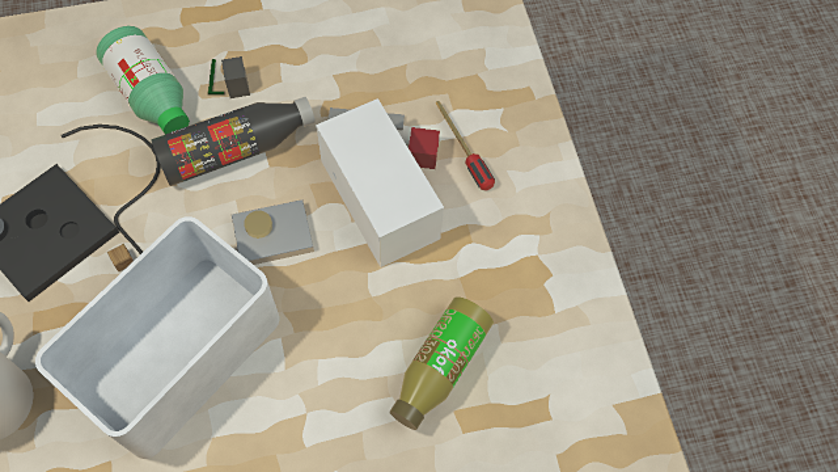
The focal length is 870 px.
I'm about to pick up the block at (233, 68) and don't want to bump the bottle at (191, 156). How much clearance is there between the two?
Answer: 35mm
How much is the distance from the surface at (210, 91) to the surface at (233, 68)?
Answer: 44mm
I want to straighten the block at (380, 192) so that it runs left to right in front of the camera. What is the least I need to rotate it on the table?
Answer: 62°
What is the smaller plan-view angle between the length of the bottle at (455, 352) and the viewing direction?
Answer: 29°
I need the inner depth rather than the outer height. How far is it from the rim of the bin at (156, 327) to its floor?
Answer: 90mm
